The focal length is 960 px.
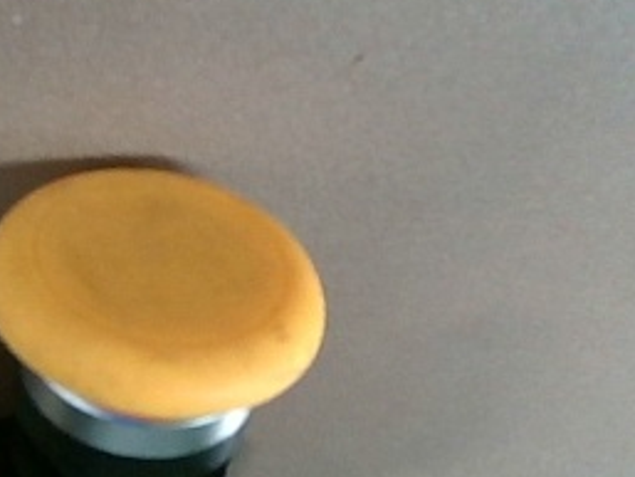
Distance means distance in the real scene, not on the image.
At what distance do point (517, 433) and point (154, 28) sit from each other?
12.8 cm

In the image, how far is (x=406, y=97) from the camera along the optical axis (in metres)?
0.14

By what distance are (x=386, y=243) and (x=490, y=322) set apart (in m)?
0.04

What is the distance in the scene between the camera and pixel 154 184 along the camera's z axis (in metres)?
0.11

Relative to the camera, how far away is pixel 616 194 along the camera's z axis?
171mm

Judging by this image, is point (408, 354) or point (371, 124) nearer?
point (371, 124)

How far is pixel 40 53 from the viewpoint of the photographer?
0.10 metres

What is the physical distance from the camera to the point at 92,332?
0.09 metres

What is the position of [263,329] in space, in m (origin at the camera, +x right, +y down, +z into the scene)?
(-0.006, 0.010, 0.101)

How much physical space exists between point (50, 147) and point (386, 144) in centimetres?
4.9

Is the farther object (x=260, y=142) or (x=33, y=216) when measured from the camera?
(x=260, y=142)

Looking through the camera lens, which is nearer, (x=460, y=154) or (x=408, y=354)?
(x=460, y=154)

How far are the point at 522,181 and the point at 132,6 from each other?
7.5 centimetres

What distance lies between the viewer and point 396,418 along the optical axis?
180 mm

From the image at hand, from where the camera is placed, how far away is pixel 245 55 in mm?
118

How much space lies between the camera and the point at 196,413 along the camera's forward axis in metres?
0.10

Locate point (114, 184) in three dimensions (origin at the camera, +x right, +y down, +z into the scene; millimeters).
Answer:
(-24, -6, 111)
